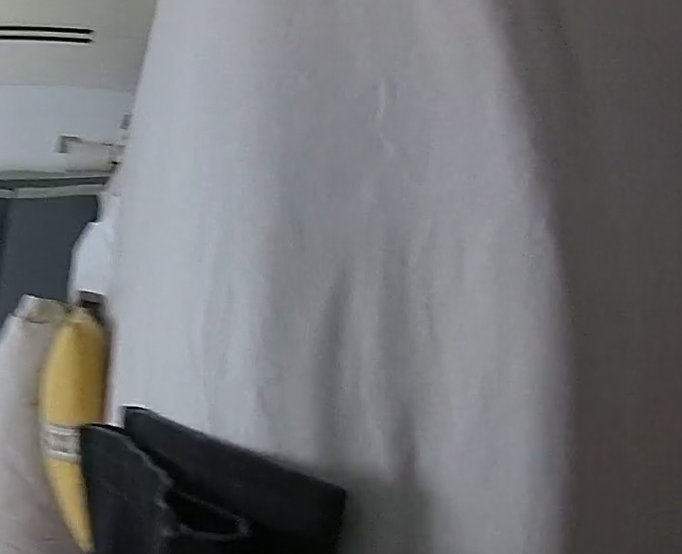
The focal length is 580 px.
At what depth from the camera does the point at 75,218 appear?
2250 mm

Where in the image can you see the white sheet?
[408, 205]

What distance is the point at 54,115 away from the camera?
248.6cm

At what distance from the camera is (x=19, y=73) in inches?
92.54

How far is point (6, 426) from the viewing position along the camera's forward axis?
4.217 feet

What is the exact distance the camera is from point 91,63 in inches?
96.78

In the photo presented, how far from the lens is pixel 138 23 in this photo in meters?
2.253

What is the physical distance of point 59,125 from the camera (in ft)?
8.166

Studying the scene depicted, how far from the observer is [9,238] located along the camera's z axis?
212.1 cm
